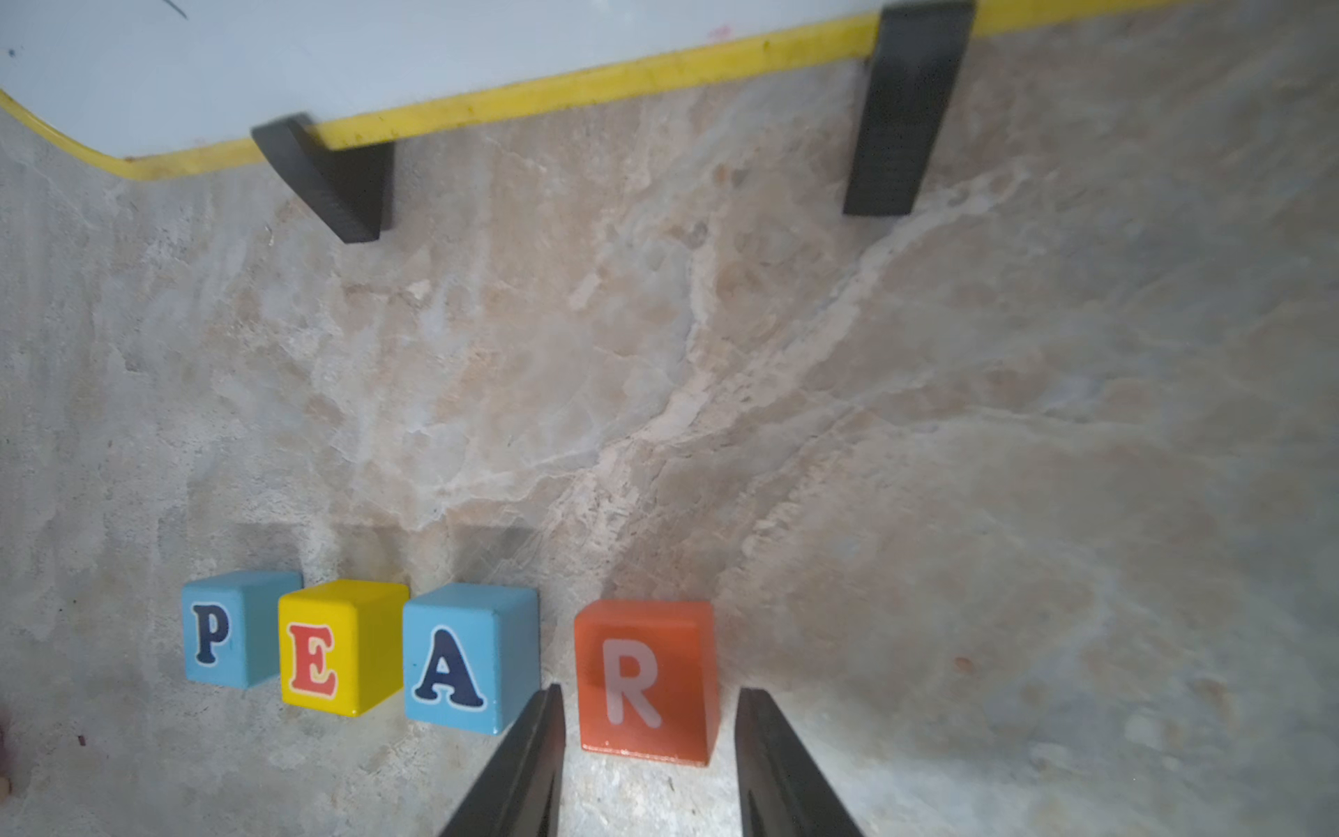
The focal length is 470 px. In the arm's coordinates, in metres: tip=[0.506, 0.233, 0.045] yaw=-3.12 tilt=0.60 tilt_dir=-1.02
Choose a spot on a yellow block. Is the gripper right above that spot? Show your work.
Yellow block: at (341, 632)
Spot straight below the gripper: (666, 689)
Offset right in the image ~ -0.093 m
Offset up in the image ~ 0.002 m
Image right, in the arm's axes = (cos(yaw), sin(yaw)) = (cos(-3.12), sin(-3.12)) = (-1.000, -0.022)
Image up, in the arm's axes = (-sin(yaw), cos(yaw)) = (0.022, -1.000)
Move = offset right * image right + offset up * image up = -0.093 * (-1.000, -0.022) + 0.002 * (0.022, -1.000) = (0.093, 0.000) m
Target = tip + move = (0.506, 0.233) + (0.093, 0.000) = (0.599, 0.233) m
Distance to move = sqrt(0.093**2 + 0.000**2) = 0.093 m
Lined up (within 0.02 m)? 0.093 >= 0.02, so no
